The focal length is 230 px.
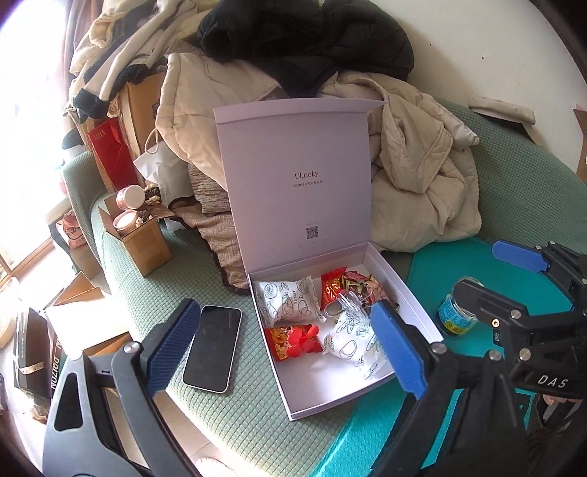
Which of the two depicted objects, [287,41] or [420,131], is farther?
[420,131]

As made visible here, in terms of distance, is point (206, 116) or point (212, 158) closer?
point (206, 116)

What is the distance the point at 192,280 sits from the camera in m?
0.398

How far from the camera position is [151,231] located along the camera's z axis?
0.373 metres

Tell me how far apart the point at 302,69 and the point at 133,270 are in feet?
1.809

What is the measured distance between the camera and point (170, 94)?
222 millimetres

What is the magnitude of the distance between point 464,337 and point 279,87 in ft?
1.810

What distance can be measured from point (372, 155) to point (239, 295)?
14.29 inches

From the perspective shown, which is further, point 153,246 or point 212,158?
point 153,246

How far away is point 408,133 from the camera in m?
0.393

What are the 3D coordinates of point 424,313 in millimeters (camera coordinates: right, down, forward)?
(197, 111, 265)

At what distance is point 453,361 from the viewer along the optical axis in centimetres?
5.5

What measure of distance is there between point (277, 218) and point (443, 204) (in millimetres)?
352

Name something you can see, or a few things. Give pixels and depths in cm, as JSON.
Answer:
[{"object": "phone", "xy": [213, 349], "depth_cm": 29.0}, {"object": "teal mat", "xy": [473, 264], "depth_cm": 39.2}, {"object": "white bun packet", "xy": [286, 299], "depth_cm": 30.8}, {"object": "small jar", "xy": [453, 312], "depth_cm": 25.7}, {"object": "red toy", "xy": [303, 338], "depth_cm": 26.5}, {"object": "green cushion", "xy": [235, 422], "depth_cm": 21.2}]

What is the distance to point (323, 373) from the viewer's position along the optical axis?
26.5 cm

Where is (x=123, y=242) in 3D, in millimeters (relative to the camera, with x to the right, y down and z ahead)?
(-294, 12, 330)

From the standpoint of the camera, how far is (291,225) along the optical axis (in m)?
0.332

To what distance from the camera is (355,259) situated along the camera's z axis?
1.319 ft
